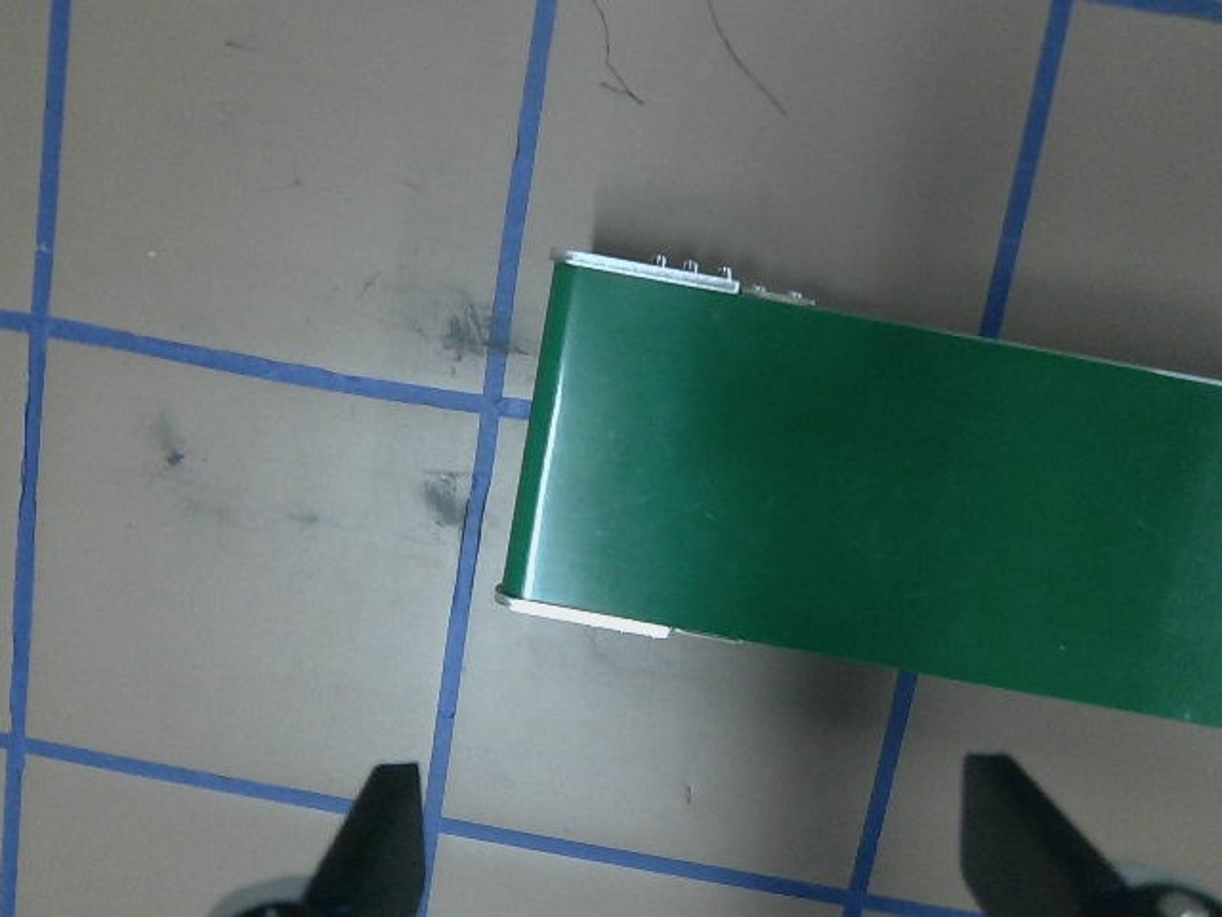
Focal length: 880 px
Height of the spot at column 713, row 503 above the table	0.068 meters
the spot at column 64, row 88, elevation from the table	0.000 meters
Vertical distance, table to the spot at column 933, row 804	0.000 meters
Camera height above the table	0.457 meters
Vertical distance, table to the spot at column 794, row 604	0.069 meters
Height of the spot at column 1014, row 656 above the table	0.069 meters
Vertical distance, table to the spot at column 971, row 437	0.067 meters
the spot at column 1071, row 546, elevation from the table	0.068 meters
